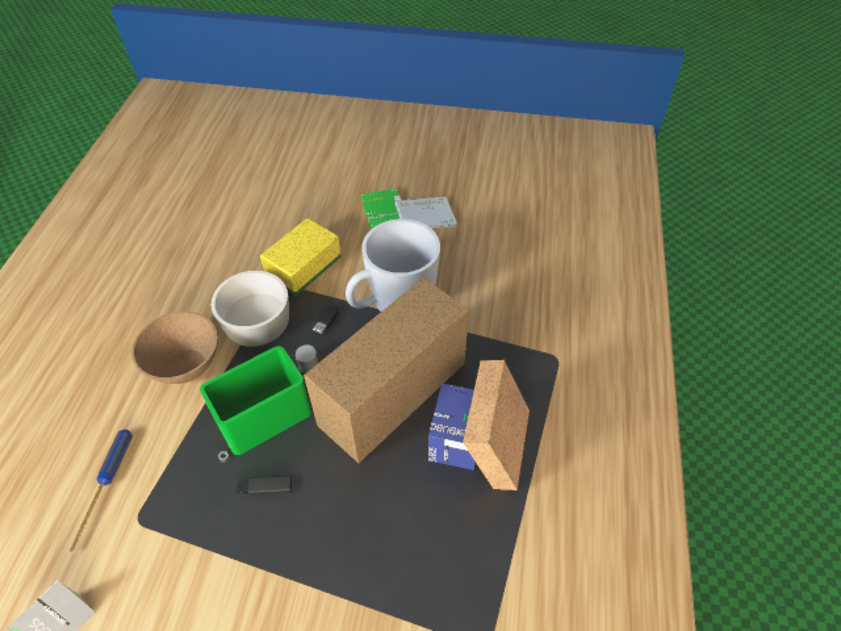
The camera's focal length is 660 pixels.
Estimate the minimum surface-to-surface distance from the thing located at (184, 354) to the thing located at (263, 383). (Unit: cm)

3.4

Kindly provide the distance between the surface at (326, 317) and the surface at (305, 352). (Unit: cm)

6.6

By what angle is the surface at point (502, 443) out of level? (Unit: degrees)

67

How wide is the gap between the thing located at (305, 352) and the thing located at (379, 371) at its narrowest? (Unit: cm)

5.4

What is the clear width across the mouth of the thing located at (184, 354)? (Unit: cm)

8.7

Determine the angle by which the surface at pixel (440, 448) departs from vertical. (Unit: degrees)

0

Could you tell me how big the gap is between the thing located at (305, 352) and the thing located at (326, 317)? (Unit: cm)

3.3

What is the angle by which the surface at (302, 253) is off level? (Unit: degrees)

1

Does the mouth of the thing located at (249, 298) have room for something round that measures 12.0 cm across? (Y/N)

N.

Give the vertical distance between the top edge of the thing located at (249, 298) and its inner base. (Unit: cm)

3.4

